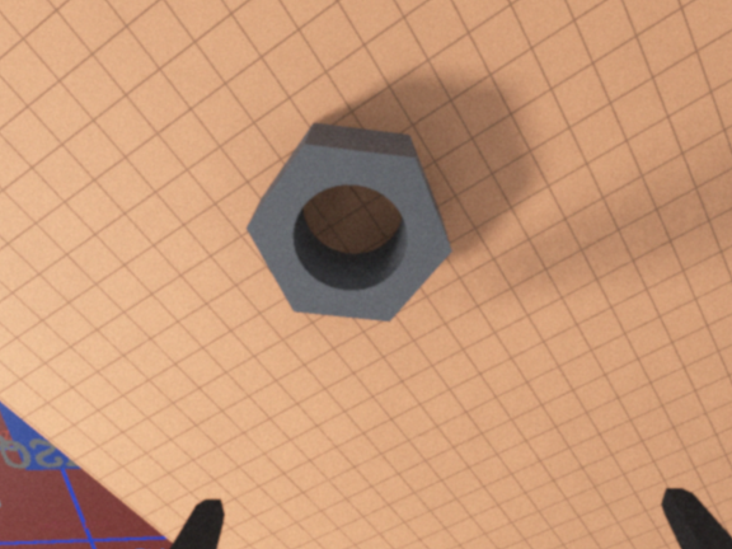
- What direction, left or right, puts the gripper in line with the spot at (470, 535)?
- right
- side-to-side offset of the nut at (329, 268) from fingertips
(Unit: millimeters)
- left: 24 mm
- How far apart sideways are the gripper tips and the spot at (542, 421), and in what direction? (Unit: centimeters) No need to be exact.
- right: 4 cm
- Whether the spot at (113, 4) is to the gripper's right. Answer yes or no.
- no
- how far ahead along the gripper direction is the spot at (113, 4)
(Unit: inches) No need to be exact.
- around 2 in
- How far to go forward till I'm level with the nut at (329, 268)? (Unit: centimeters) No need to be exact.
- around 4 cm
